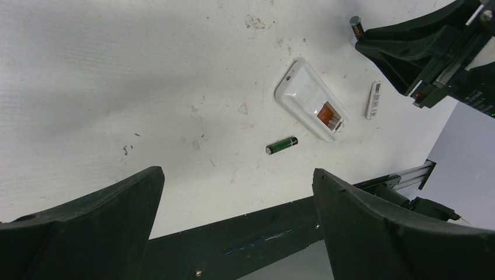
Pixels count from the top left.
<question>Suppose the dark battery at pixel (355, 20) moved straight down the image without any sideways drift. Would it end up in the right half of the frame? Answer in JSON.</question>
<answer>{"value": "yes"}</answer>
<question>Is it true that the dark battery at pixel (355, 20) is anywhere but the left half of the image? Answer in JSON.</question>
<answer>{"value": "yes"}</answer>
